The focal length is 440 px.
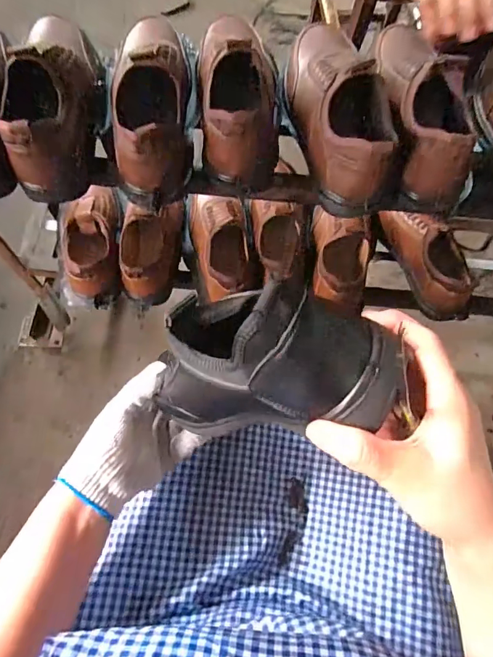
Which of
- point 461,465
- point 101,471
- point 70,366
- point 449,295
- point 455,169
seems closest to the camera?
point 461,465

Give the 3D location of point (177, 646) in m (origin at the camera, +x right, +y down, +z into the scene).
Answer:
(-0.040, 0.186, 0.255)

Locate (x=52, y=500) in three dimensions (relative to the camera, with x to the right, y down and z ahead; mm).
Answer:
(-172, 153, 388)

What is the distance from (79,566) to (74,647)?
0.148m

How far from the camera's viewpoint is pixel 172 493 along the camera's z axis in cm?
47.5

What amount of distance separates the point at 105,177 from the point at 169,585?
0.482m

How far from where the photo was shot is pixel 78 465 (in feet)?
1.309

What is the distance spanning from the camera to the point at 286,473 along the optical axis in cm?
50.9

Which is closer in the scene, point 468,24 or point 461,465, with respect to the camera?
point 461,465

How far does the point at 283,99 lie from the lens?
0.576 meters

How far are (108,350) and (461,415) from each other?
3.030 ft

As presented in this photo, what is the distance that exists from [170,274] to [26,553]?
50.2 centimetres

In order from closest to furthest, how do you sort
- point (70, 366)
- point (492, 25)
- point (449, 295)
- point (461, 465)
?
point (461, 465), point (492, 25), point (449, 295), point (70, 366)

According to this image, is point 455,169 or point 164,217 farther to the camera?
point 164,217

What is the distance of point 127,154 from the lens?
0.479 m

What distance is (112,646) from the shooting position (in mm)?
253

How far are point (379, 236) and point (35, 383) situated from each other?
833mm

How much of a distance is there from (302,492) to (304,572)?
8.2cm

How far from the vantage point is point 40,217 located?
86.2cm

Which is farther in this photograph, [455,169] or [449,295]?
[449,295]

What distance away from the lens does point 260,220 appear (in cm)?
74.7

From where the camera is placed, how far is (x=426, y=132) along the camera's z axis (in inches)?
18.60

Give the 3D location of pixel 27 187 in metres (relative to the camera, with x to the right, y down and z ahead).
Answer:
(-0.249, -0.161, 0.498)
